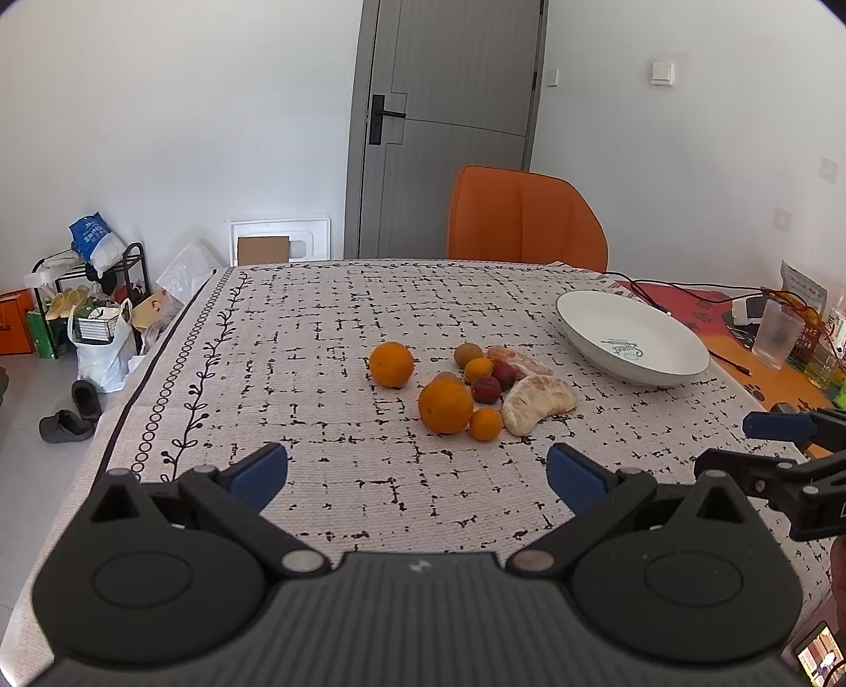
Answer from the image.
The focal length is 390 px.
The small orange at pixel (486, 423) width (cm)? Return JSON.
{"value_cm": 2.5}
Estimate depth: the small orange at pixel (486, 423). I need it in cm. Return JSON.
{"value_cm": 28.4}
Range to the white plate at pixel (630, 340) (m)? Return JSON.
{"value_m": 0.455}
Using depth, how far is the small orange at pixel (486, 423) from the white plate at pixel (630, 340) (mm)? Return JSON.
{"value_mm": 289}
